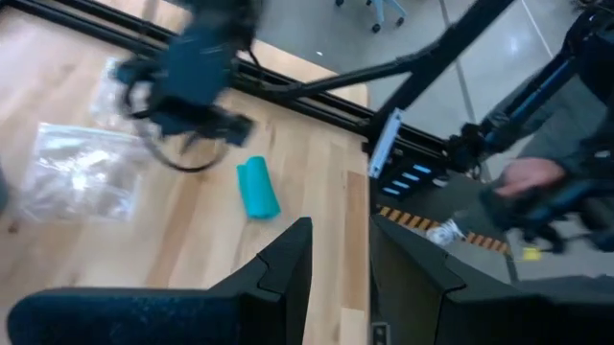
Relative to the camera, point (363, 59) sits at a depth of 224 cm.
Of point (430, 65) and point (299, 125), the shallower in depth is point (430, 65).
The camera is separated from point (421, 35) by 277 cm.
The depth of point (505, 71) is 310 cm.
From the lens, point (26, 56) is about 50 cm away.
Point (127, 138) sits 50 cm from the camera.
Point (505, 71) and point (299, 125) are 329 cm apart.
